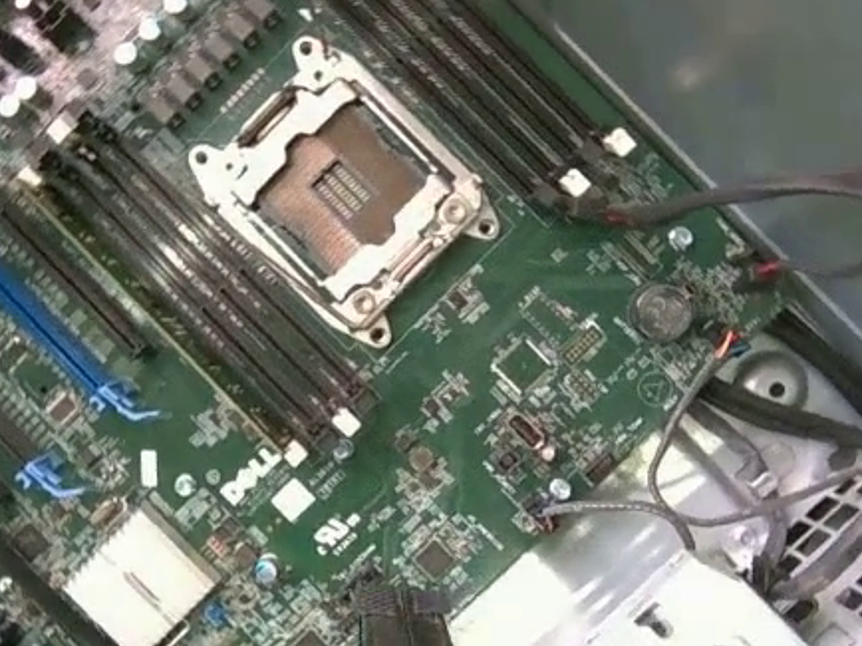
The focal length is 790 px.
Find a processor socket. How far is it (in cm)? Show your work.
Pixel: (334, 181)
Opposite edges: (261, 109), (421, 270)
Apparent span = √((421 - 261)² + (270 - 109)²) = 227 px
Actual span ≈ 8.4 cm
Depth = focal length · actual span / apparent span = 790 · 8.4 / 227 = 29.2 cm
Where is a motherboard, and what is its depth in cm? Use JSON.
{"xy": [219, 317], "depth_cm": 29.3}
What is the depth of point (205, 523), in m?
0.302
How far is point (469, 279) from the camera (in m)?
0.291
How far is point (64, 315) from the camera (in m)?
0.303
